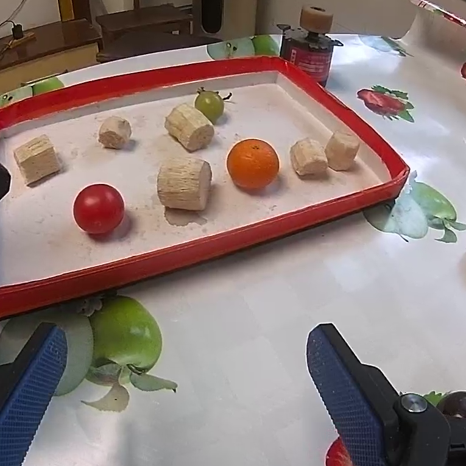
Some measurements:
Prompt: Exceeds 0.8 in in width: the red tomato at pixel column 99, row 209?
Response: Yep

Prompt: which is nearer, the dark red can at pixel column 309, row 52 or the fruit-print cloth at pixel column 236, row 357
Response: fruit-print cloth

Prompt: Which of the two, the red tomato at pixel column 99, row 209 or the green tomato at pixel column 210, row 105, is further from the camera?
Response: green tomato

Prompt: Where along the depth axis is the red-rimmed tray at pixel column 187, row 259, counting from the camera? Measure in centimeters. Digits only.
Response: 20.7

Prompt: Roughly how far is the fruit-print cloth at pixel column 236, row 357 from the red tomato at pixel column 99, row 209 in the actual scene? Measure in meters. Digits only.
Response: 0.115

